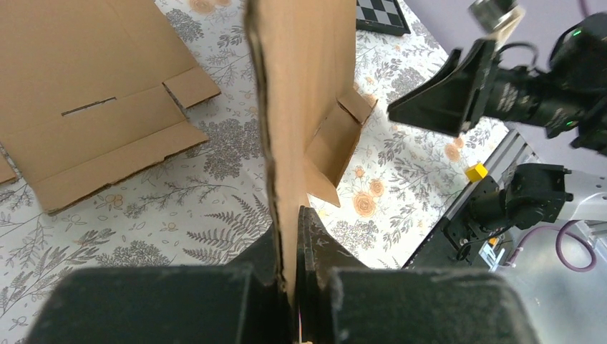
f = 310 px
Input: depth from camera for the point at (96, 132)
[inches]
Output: roughly 14.0 in
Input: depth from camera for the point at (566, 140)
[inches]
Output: roughly 26.9 in
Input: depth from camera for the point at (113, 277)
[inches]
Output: roughly 1.3 in
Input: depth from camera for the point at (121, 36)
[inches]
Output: roughly 16.2 in
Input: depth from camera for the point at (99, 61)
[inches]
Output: roughly 15.2 in
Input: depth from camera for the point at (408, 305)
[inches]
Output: roughly 1.2 in
